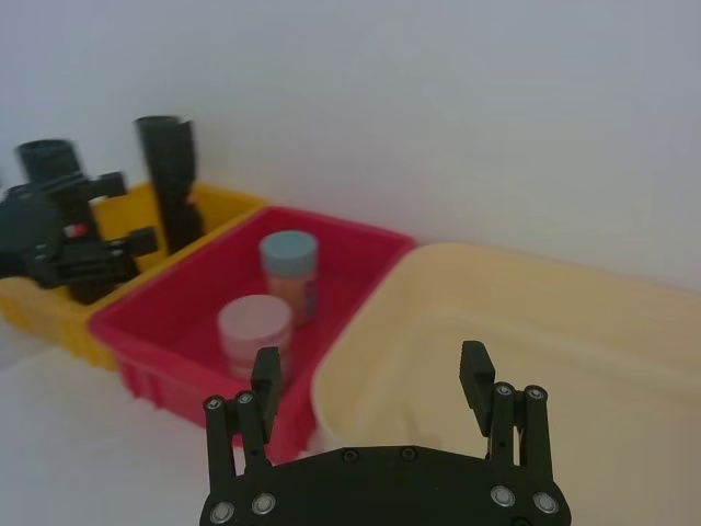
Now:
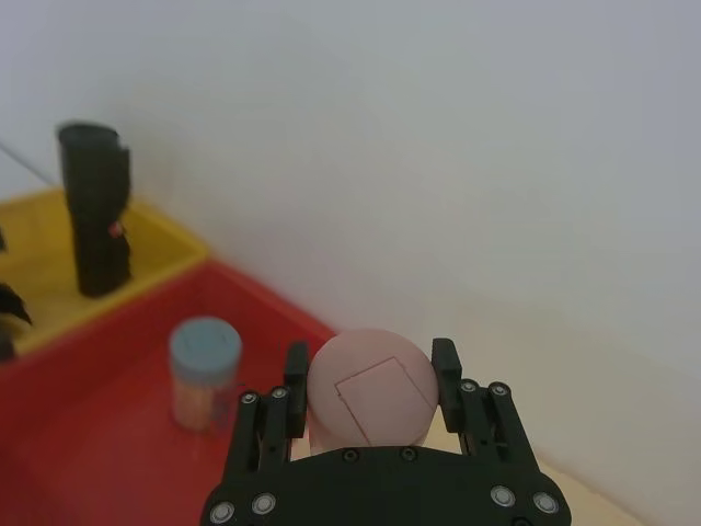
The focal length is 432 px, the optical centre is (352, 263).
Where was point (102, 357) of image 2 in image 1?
[206, 285]
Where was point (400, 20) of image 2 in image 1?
out of view
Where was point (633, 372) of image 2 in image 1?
[628, 165]
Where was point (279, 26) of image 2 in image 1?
out of view
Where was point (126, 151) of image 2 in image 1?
[187, 123]
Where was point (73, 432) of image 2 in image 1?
[200, 343]
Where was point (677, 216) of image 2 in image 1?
[618, 21]
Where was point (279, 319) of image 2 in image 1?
[336, 233]
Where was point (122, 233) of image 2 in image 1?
[192, 204]
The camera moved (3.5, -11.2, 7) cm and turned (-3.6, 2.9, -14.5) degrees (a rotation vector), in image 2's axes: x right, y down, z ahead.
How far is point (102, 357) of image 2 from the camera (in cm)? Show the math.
Same point in image 1: (206, 285)
Lens distortion: small
With the camera's turn undone = (206, 285) rotated by (3.6, -2.9, 14.5) degrees = (184, 217)
Shift in y = 217 - 357 = -140 px
Pixels from centre = 217 - 263 = -46 px
Depth = (focal length * move down - pixels from centre * move ahead) / shift = (432 * (-11.2) - (-46) * 7) / (-140) = (-4838.4 - (-322)) / (-140) = -4516.4 / (-140) = 32.3 cm
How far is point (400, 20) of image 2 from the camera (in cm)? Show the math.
Same point in image 1: out of view, so can't triangulate
Depth ~ 27.1 cm
